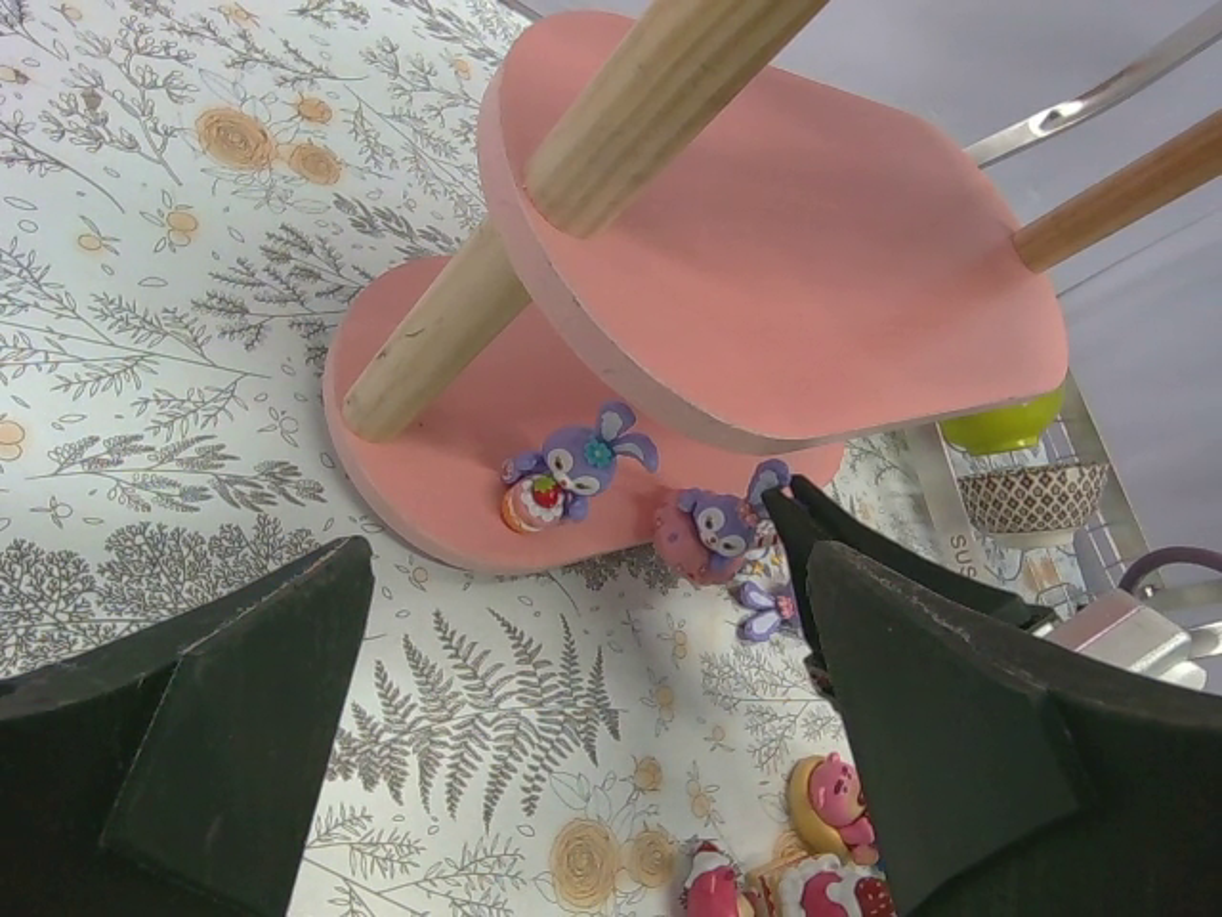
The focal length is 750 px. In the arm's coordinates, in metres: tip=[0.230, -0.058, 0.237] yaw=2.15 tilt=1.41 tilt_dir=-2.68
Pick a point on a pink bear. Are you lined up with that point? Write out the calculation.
Pink bear: at (837, 801)
Spot straight below the gripper: (282, 715)
Gap right in the picture ≈ 0.301 m
Gap up in the picture ≈ -0.021 m
Picture right, in the arm's axes = (cos(yaw), sin(yaw)) = (cos(2.15), sin(2.15)) = (-0.547, 0.837)
Picture up, in the arm's axes = (-sin(yaw), cos(yaw)) = (-0.837, -0.547)
Move = gap right × picture right + gap up × picture up = 0.301 × (-0.547, 0.837) + (-0.021) × (-0.837, -0.547) = (-0.147, 0.263) m
New position = tip + move = (0.230, -0.058) + (-0.147, 0.263) = (0.083, 0.205) m
Length of the move = √((-0.147)² + 0.263²) = 0.301 m
Lined up (within 0.02 m)? 0.301 ≥ 0.02, so no
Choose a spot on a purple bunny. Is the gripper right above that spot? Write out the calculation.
Purple bunny: at (579, 457)
Spot straight below the gripper: (282, 715)
Gap right in the picture ≈ 0.088 m
Gap up in the picture ≈ 0.111 m
Picture right, in the arm's axes = (cos(yaw), sin(yaw)) = (cos(2.15), sin(2.15)) = (-0.547, 0.837)
Picture up, in the arm's axes = (-sin(yaw), cos(yaw)) = (-0.837, -0.547)
Move = gap right × picture right + gap up × picture up = 0.088 × (-0.547, 0.837) + 0.111 × (-0.837, -0.547) = (-0.141, 0.013) m
New position = tip + move = (0.230, -0.058) + (-0.141, 0.013) = (0.089, -0.045) m
Length of the move = √((-0.141)² + 0.013²) = 0.142 m
Lined up (within 0.02 m)? 0.142 ≥ 0.02, so no
